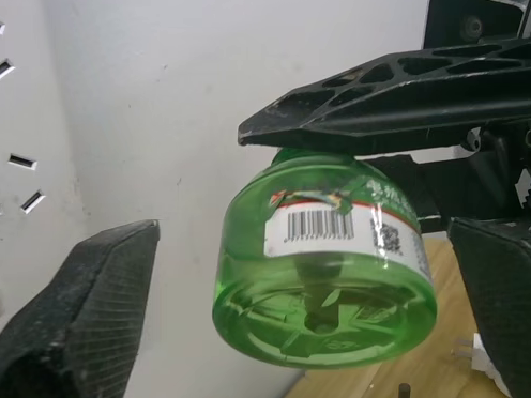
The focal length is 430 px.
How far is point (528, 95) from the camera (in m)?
0.10
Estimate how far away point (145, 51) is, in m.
0.20
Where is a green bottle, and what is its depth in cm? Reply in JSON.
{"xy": [324, 286], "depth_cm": 7.6}
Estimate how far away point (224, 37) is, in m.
0.24
